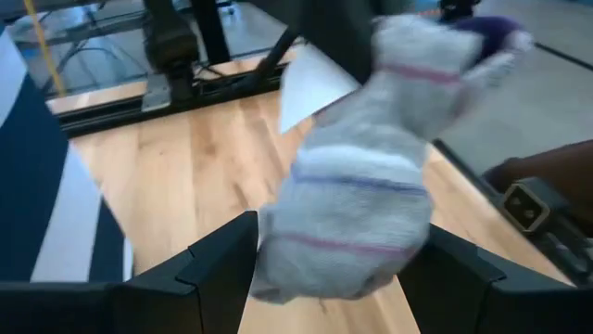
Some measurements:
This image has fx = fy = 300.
the white garment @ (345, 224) less than 2 inches from the end effector fingertips
yes
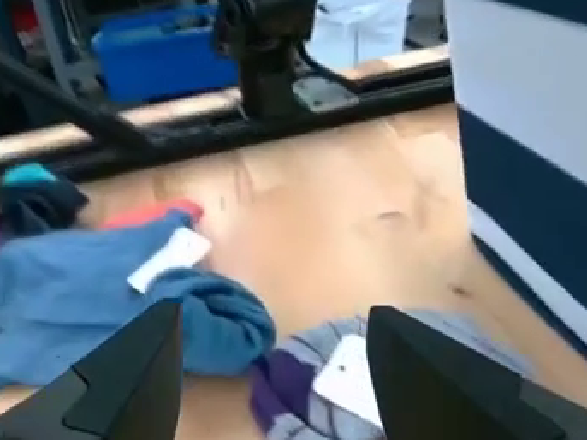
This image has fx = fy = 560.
the blue garment @ (55, 298) less than 23 inches from the end effector fingertips
yes
